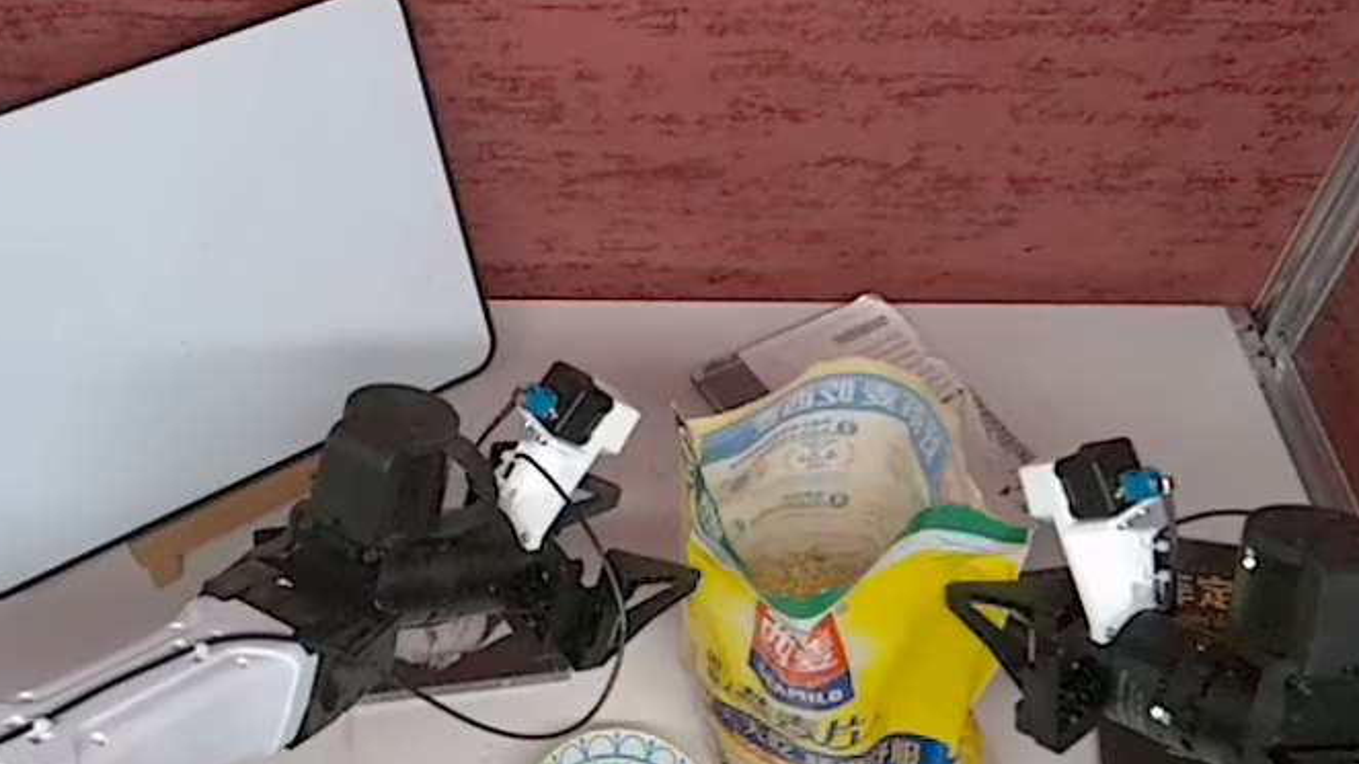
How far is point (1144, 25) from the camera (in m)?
1.062
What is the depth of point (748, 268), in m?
1.245
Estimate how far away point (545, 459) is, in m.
0.755
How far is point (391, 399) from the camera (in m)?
0.729
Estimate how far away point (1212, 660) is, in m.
0.703
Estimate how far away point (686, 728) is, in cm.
98.9
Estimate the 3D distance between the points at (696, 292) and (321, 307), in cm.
33.7
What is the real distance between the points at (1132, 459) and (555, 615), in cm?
29.2
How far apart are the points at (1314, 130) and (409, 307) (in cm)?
70.4
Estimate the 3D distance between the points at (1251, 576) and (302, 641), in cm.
41.4
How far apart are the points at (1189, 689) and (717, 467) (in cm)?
27.2
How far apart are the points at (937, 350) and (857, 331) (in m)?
0.065
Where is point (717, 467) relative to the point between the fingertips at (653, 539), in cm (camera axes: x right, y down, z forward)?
3.5, -4.1, -0.8
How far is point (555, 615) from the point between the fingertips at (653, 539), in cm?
10.6
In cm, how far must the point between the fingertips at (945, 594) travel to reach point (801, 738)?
11.6
